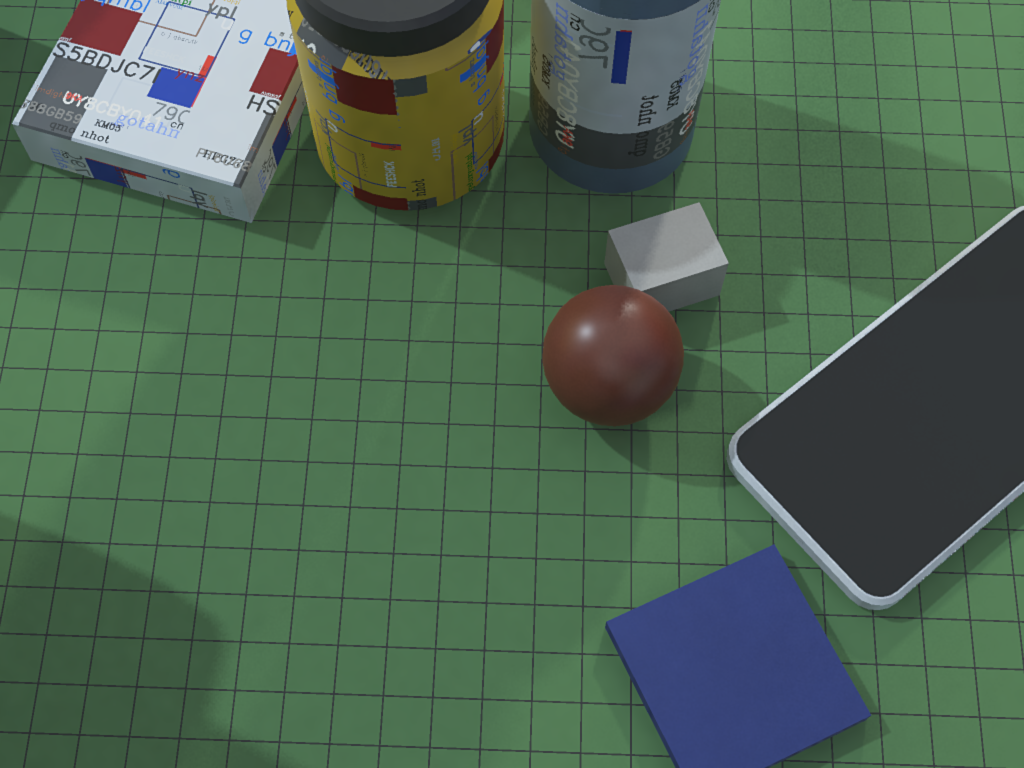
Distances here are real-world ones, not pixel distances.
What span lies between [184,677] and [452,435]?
4.25 inches

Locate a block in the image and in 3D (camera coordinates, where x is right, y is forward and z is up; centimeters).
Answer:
[668,257], at (4.9, 45.8, 4.0)

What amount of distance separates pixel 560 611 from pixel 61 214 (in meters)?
0.214

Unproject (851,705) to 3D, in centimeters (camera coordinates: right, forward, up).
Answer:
(9.6, 41.4, -9.1)

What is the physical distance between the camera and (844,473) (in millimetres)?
441

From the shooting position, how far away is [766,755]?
1.338 feet

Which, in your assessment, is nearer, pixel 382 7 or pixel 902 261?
pixel 382 7

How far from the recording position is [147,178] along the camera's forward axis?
48.1 centimetres

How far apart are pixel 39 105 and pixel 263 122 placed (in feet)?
0.244

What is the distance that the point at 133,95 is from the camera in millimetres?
481

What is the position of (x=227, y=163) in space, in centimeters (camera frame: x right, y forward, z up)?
(-9.2, 47.0, 7.1)

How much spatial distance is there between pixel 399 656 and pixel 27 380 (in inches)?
5.90

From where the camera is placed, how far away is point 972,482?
440 millimetres

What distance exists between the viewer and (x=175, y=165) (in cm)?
46.9

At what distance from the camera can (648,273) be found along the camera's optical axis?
0.455m

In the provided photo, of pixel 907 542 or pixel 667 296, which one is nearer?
pixel 907 542

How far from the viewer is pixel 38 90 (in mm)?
481

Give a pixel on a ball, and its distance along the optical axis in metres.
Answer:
(613, 355), 0.422 metres
